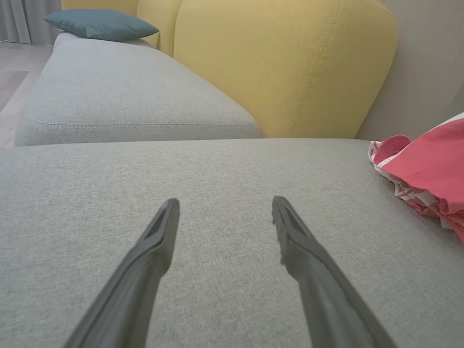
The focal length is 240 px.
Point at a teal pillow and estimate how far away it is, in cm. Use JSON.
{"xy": [102, 24], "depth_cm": 124.2}
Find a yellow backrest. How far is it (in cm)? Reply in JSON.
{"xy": [296, 56], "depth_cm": 57.2}
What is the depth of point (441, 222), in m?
0.29
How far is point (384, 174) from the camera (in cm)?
36.9
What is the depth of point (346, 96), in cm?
62.2
